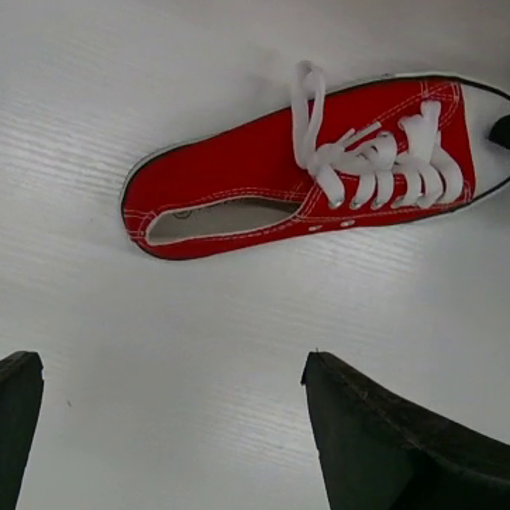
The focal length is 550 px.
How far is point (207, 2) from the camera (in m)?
0.33
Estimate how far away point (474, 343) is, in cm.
37.6
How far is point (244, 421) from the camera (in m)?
0.36
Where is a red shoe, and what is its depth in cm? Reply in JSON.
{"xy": [389, 151], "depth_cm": 29.6}
